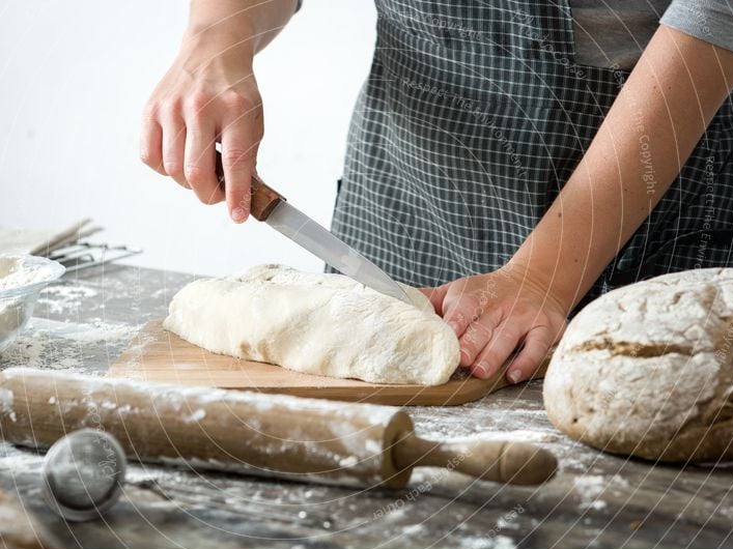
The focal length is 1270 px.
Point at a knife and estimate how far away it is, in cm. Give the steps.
Pixel: (315, 236)
Endpoints: (216, 168), (413, 305)
Apparent size = √((413 − 216)² + (305 − 168)²) = 240 px
Real size ≈ 21.4 cm
Depth = focal length × real size ÷ apparent size = 1270 × 21.4 ÷ 240 = 113.2 cm
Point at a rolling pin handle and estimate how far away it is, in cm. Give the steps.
Pixel: (480, 458)
Endpoints: (395, 450), (557, 466)
Apparent size = √((557 − 395)² + (466 − 450)²) = 163 px
Real size ≈ 11.5 cm
Depth = focal length × real size ÷ apparent size = 1270 × 11.5 ÷ 163 = 89.6 cm
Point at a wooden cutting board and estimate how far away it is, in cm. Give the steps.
Pixel: (278, 379)
Endpoints: (119, 357), (542, 376)
Apparent size = √((542 − 119)² + (376 − 357)²) = 423 px
Real size ≈ 37.3 cm
Depth = focal length × real size ÷ apparent size = 1270 × 37.3 ÷ 423 = 112.0 cm
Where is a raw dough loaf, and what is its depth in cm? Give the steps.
Pixel: (317, 326)
Endpoints: (170, 304), (458, 349)
Apparent size = √((458 − 170)² + (349 − 304)²) = 291 px
Real size ≈ 26.1 cm
Depth = focal length × real size ÷ apparent size = 1270 × 26.1 ÷ 291 = 113.9 cm
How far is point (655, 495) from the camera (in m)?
0.92
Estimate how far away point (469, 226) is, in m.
1.33
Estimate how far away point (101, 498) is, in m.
0.89
